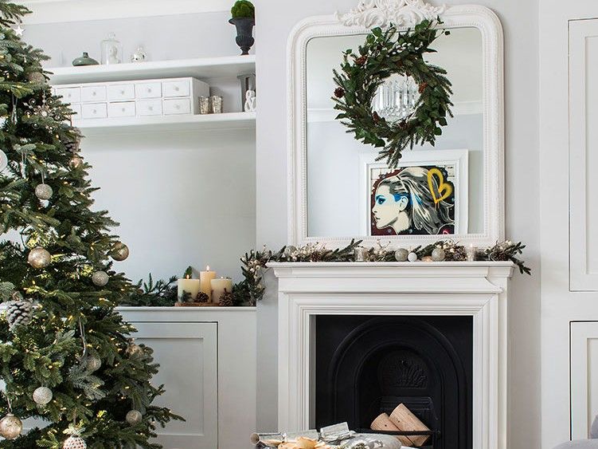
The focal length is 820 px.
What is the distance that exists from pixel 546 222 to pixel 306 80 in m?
1.26

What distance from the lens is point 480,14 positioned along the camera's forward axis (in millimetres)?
3590

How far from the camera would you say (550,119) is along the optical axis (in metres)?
3.47

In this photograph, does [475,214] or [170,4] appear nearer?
[475,214]

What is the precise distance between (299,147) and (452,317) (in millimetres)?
1040

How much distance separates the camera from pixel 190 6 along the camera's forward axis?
14.4 feet

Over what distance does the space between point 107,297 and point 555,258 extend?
6.09 ft

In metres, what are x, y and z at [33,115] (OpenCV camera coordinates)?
(-0.97, -0.40, 3.01)

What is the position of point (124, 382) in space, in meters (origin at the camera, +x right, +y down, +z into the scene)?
(-0.67, 0.61, 3.17)

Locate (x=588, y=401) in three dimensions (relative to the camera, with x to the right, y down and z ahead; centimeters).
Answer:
(121, 74, 339)

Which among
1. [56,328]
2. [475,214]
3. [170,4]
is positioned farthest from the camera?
[170,4]

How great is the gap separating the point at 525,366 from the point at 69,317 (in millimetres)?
1909

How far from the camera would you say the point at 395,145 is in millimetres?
3653

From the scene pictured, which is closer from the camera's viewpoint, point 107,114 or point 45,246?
point 45,246

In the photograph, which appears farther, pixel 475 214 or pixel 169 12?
pixel 169 12

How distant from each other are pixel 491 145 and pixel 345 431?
4.83 ft

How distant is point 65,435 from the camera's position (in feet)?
9.85

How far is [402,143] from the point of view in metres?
3.66

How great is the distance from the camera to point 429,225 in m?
3.62

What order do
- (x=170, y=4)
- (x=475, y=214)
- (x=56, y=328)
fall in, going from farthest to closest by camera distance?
1. (x=170, y=4)
2. (x=475, y=214)
3. (x=56, y=328)

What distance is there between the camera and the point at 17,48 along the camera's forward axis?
302 centimetres

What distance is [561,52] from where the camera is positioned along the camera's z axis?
11.4 feet

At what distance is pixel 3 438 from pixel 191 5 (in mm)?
2394
